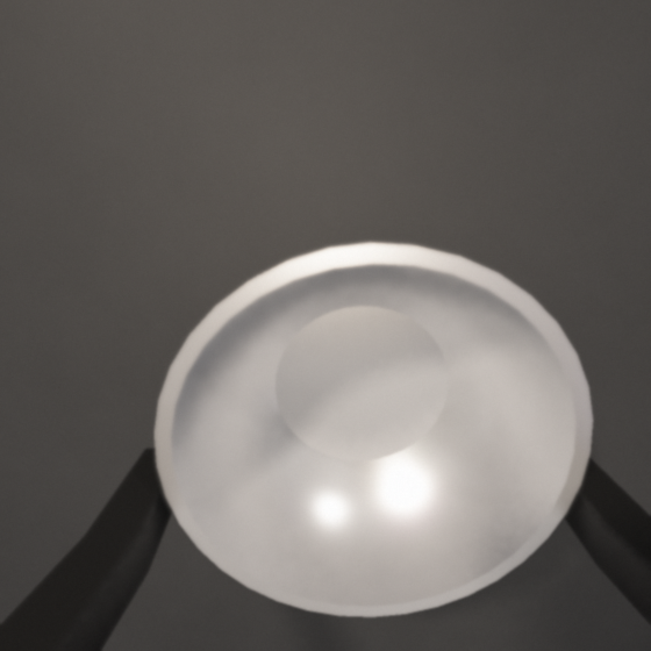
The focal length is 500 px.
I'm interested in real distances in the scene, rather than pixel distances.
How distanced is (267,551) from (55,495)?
66 mm

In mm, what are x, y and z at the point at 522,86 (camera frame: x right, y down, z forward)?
(40, -48, 100)

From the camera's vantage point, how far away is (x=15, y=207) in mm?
107

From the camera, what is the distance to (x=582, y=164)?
0.10 metres

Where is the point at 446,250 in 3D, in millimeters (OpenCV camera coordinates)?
(27, -17, 111)

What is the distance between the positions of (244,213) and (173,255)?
19 mm

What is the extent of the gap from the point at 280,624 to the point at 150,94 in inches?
5.87

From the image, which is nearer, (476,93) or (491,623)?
(476,93)

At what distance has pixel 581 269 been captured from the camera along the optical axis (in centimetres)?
11.3

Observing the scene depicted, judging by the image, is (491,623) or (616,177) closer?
(616,177)

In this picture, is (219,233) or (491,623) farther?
(491,623)

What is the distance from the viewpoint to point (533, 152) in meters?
0.10

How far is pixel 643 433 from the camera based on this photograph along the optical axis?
12.9cm

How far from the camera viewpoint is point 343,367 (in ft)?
0.38

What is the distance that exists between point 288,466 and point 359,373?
29 millimetres

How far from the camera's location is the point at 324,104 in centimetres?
10.1

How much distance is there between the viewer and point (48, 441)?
0.13 meters
